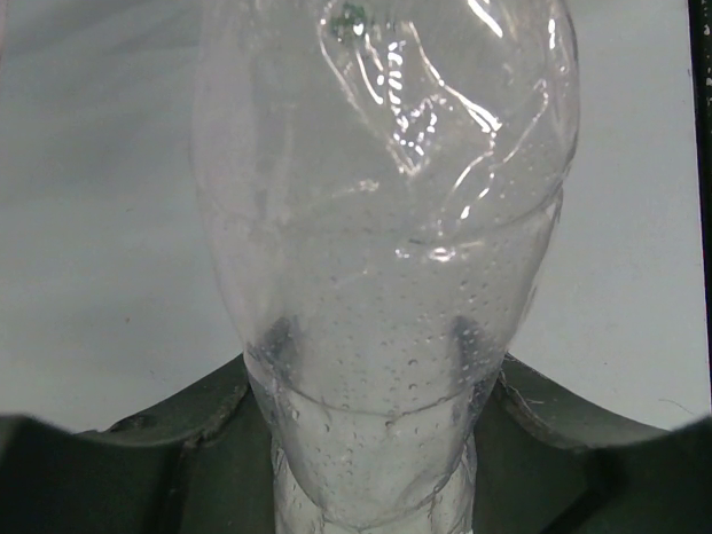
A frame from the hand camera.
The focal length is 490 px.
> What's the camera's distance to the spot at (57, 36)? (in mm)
571mm
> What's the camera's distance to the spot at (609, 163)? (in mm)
301mm
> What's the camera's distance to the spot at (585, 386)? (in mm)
289mm
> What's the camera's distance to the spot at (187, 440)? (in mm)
66mm
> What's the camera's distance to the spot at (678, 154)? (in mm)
284mm
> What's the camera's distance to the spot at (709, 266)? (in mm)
269mm
